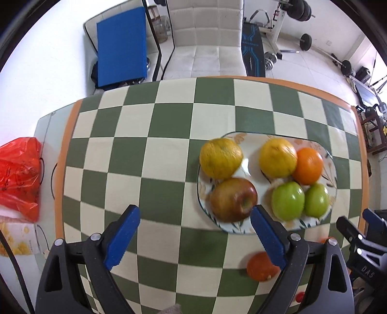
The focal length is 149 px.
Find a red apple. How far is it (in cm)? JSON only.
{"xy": [233, 199], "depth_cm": 17.0}
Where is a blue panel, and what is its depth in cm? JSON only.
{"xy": [121, 46], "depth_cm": 51.2}
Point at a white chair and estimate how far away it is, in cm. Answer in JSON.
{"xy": [205, 38], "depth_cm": 63.0}
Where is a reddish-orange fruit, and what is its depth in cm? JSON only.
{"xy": [261, 267], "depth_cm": 16.7}
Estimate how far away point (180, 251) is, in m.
0.23
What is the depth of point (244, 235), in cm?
22.2
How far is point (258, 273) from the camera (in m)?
0.17
